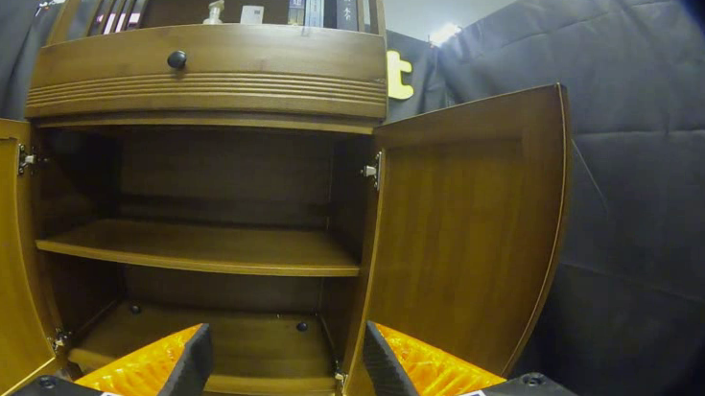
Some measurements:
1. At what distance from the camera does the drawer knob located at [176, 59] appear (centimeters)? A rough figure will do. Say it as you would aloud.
thirty-three centimetres
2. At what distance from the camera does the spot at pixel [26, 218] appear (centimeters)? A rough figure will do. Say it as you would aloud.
twenty-nine centimetres
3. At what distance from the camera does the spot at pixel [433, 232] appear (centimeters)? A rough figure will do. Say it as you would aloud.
thirty centimetres
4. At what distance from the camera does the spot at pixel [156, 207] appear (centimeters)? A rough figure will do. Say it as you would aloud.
sixty-seven centimetres
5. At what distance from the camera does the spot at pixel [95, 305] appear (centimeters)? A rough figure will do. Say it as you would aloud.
forty-nine centimetres
